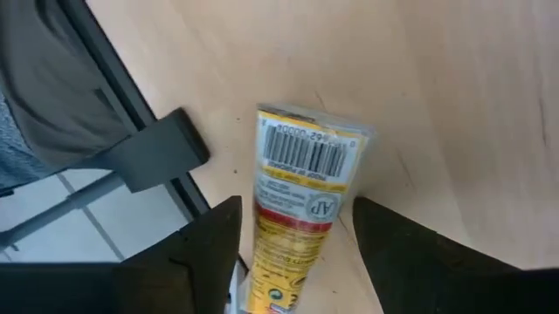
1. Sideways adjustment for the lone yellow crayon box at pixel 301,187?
0.003 metres to the left
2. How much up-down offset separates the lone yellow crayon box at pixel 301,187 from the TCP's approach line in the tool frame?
0.014 metres up
